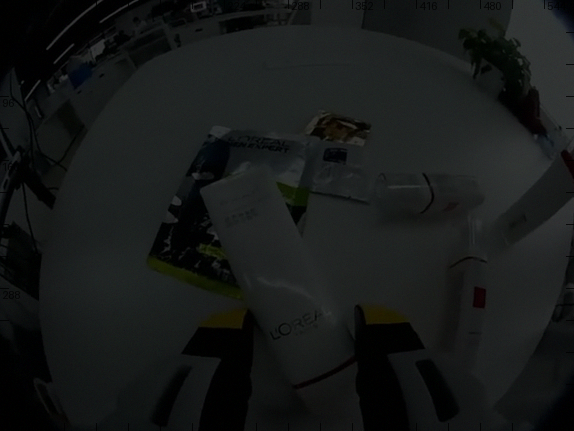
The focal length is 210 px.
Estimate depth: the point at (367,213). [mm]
156 millimeters or so.
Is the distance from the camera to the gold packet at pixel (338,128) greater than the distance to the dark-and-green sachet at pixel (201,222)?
Yes.
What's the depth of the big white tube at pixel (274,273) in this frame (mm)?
The camera is 128 millimeters from the big white tube at pixel (274,273).
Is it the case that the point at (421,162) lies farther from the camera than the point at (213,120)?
No.
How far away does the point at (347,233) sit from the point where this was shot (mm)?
Roughly 149 millimeters.
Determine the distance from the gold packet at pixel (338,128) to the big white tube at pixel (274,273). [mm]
My estimate is 164 millimeters.
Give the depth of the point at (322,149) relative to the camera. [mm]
The camera is 189 millimeters from the point at (322,149).
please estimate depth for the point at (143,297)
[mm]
I'd say 128 millimeters.
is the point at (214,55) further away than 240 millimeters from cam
Yes.
